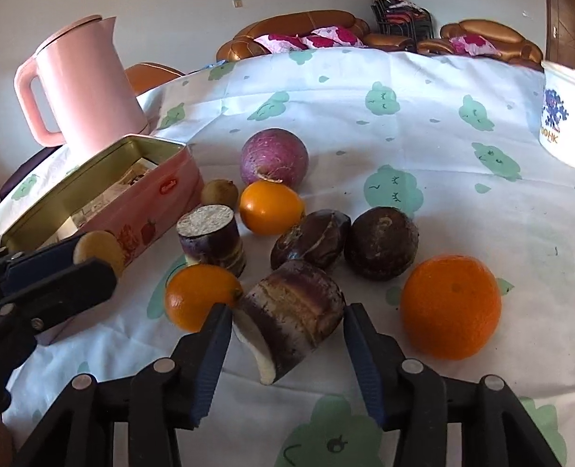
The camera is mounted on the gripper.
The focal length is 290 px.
In camera coordinates, the point at (x=395, y=317) has a depth of 5 inches.
The picture puts the point at (x=427, y=349) at a depth of 4 inches.
Seen from the camera, the point at (x=448, y=42) lies at a depth of 93 inches.
The real-world distance between the point at (x=395, y=317) and the point at (x=427, y=349) is approximately 1 inch.
From the viewpoint of this photo, the point at (x=325, y=187) is 9 inches away.
Between the point at (x=250, y=355) and the point at (x=96, y=320), the distance is 5 inches.
